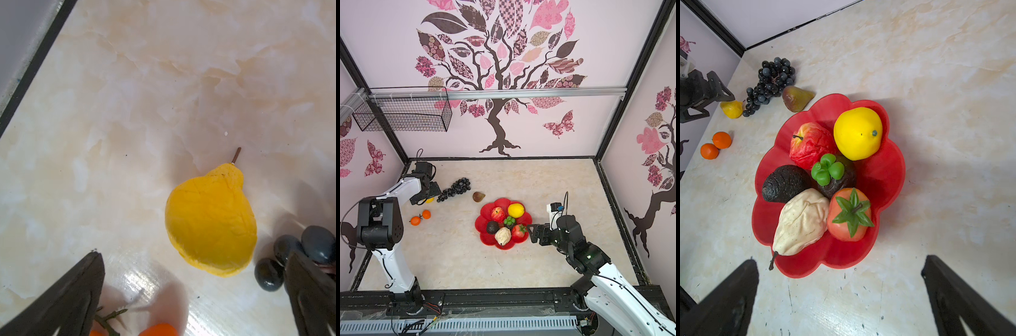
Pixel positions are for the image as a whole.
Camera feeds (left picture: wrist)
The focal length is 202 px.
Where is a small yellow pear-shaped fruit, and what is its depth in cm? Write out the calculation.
Location: (209, 221)
Endpoints: (168, 236), (253, 212)
Span in pixels = √((253 - 168)² + (236 - 212)²) = 88 px
Physical span ≈ 4.5 cm
Depth = focal length × physical span / span in pixels = 202 × 4.5 / 88 = 10.3 cm
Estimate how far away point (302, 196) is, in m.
0.14
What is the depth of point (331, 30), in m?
0.14
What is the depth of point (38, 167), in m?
0.16
